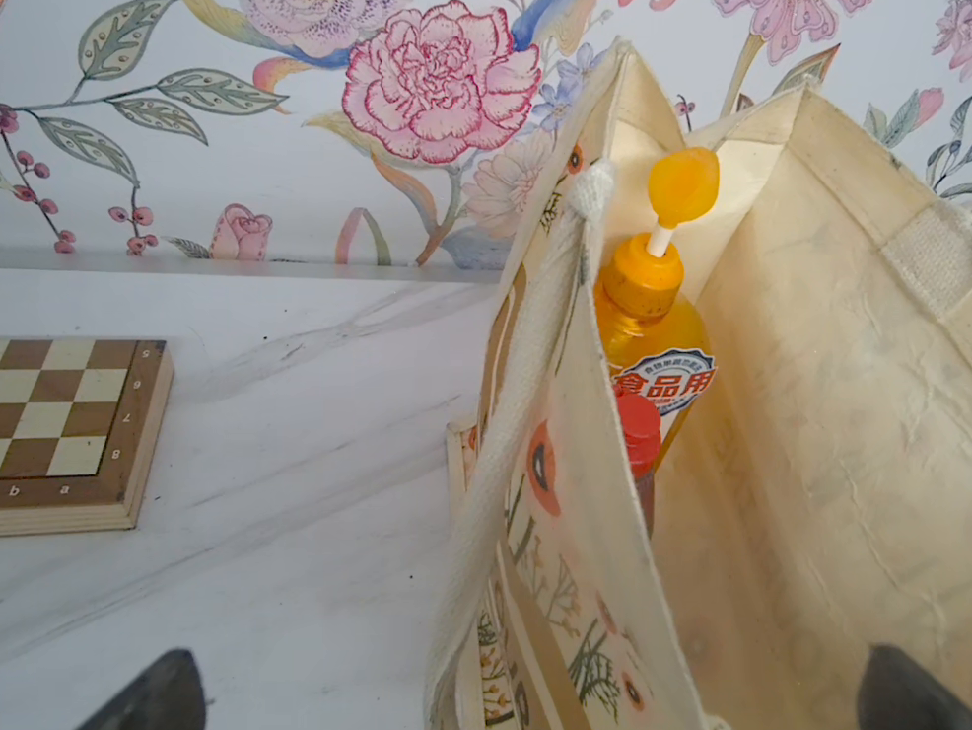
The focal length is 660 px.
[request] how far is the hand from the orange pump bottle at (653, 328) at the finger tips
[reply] Around 22.4 centimeters
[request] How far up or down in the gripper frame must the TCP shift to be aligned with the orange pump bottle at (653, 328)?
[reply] Down by 5.8 centimeters
